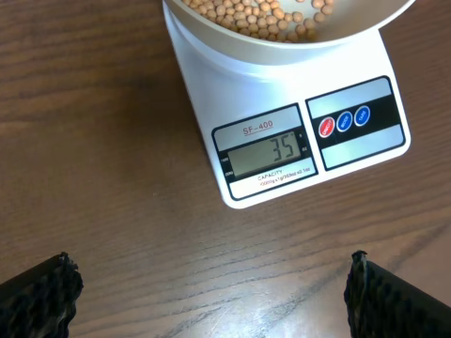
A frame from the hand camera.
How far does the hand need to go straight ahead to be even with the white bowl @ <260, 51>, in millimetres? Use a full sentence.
Depth-wise, along the approach, the white bowl @ <260, 51> lies in front of the fingers by 94 mm.
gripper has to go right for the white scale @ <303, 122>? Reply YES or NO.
YES
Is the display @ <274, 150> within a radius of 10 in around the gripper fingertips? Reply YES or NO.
YES
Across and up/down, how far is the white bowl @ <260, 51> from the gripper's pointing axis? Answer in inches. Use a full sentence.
Move the gripper 0.9 in to the right and 2.3 in up.
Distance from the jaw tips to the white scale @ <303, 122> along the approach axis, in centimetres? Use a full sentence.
The approach depth from the fingertips to the white scale @ <303, 122> is about 14.6 cm.
